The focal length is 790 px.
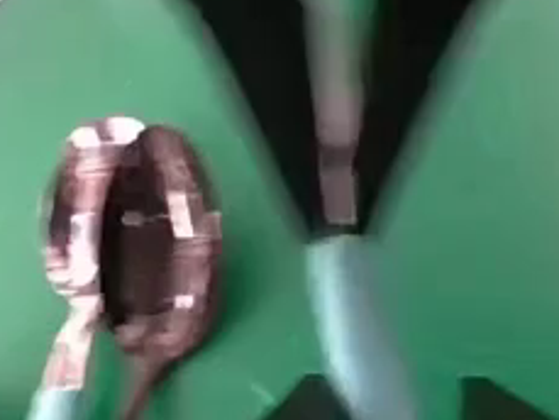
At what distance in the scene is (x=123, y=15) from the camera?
295 millimetres

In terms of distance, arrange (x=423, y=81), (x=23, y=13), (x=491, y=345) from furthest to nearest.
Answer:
(x=23, y=13), (x=491, y=345), (x=423, y=81)

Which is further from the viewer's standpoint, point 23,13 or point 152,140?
point 23,13

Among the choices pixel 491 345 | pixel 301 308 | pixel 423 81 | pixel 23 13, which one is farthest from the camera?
pixel 23 13

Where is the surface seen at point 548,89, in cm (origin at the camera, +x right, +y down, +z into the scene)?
(7.6, -3.4, 22.2)

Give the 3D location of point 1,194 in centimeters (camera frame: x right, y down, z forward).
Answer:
(-9.3, -0.5, 27.2)

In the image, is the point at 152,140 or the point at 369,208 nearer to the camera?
the point at 369,208

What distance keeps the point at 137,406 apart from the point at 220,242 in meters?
0.052

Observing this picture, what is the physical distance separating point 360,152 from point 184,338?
11.5 centimetres

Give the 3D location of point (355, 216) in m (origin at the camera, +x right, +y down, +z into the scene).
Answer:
(0.011, 0.001, 0.117)

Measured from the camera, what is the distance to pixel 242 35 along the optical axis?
98 millimetres

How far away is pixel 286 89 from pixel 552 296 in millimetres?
118

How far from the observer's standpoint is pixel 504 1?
24.2 centimetres

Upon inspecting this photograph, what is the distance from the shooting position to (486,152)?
218 millimetres

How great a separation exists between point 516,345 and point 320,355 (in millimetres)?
50

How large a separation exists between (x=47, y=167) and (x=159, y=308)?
0.083 metres

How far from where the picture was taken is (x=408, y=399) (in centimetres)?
9.9

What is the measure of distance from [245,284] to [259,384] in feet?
0.099

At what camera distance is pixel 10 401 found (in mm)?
230

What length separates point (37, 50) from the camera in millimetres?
302

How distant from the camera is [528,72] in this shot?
22.7 cm

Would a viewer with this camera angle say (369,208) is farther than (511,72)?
No

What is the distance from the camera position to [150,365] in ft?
0.708
